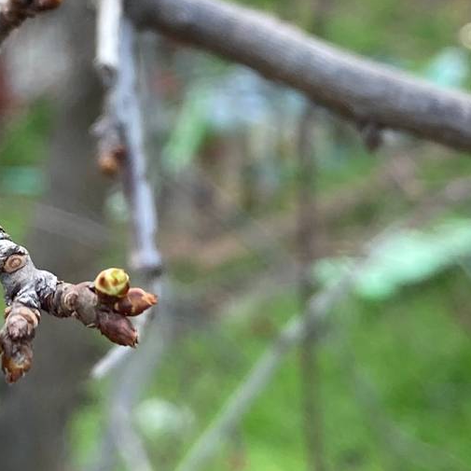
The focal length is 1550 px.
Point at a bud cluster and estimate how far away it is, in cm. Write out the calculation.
Location: (104, 304)
Endpoints: (53, 296), (148, 310)
Size in pixels = sqrt((148 - 53)^2 + (310 - 296)^2) = 96 px
Real size: about 1.6 cm
Depth = focal length * real size / size in pixels = 1550 * 1.6 / 96 = 25.8 cm
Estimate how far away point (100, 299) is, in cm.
26.0
